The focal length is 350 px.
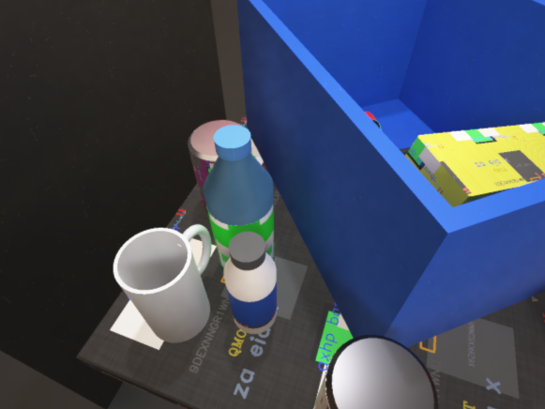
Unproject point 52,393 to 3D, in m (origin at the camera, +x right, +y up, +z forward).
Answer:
(-0.612, -0.524, 0.971)

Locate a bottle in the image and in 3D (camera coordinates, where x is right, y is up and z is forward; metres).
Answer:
(238, 192), at (-0.029, 0.010, 0.299)

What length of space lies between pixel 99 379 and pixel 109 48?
0.772 m

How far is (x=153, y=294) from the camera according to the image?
11.07 inches

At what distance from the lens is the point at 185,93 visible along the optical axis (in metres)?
0.914

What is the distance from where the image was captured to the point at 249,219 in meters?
0.317

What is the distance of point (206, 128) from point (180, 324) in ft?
0.727

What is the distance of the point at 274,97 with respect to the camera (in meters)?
0.400

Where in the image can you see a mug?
(157,268)

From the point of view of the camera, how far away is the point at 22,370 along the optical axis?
1011 mm

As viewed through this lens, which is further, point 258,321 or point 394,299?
point 258,321

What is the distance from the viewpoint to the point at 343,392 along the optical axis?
9.15 inches

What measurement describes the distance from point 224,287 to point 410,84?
0.465 metres

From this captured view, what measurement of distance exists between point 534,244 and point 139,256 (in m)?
0.323

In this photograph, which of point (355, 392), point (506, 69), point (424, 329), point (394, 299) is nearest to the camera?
point (355, 392)

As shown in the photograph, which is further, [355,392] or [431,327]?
[431,327]

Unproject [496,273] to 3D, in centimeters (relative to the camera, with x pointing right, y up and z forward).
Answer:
(17.2, -5.3, 27.0)

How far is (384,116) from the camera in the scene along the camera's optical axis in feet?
1.999

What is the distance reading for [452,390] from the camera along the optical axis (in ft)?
1.088
